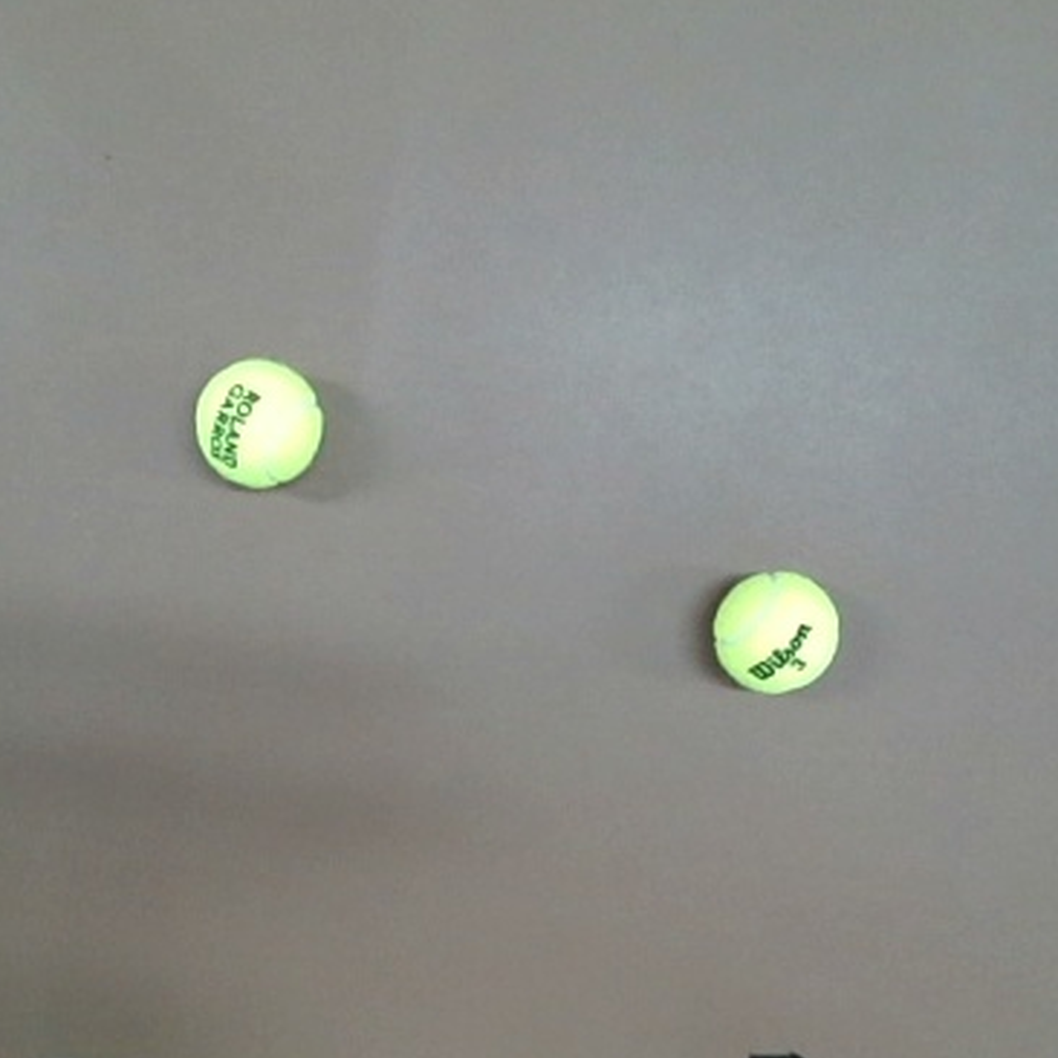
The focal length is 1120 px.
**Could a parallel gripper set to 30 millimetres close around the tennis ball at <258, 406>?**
no

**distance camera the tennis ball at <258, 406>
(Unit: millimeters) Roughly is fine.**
It's roughly 586 millimetres from the lens.

